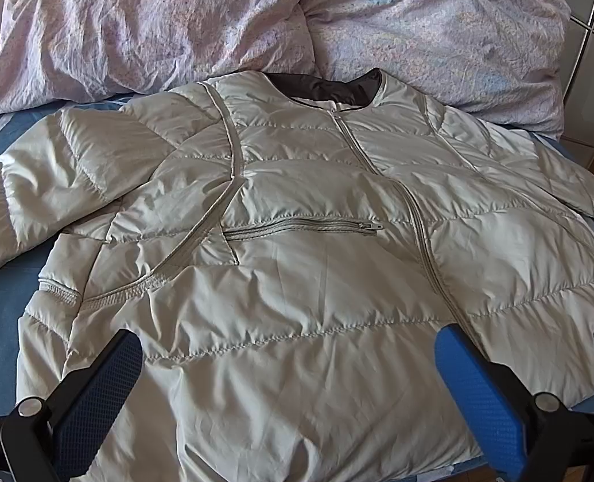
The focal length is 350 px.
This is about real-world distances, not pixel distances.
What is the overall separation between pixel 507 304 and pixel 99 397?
278 mm

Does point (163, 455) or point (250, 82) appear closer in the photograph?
point (163, 455)

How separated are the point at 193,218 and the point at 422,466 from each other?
9.00 inches

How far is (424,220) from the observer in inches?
11.86

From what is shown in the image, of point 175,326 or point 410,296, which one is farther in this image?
point 410,296

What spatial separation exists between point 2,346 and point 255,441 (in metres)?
0.214

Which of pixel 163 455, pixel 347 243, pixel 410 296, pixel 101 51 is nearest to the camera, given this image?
pixel 163 455

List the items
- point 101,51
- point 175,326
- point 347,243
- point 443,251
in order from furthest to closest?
point 101,51 > point 443,251 > point 347,243 > point 175,326

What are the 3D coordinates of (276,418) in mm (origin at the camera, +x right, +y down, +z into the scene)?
(-9, 84, 152)

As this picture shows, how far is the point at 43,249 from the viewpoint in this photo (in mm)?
264

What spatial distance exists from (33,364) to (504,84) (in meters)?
0.749

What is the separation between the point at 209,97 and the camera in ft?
1.455

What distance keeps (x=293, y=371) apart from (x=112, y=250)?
6.35 inches

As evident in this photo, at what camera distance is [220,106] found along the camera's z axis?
0.438m

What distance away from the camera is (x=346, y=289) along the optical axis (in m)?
0.219

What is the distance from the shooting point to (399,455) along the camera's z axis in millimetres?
149

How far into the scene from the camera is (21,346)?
0.167m

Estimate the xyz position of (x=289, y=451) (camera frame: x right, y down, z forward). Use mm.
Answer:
(-3, 95, 139)

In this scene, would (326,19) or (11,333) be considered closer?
(11,333)

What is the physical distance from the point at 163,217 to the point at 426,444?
239 mm

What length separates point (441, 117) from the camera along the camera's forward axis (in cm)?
50.9

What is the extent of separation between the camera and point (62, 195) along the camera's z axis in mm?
275

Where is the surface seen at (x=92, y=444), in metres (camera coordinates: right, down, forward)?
(-0.053, 0.054, 0.069)
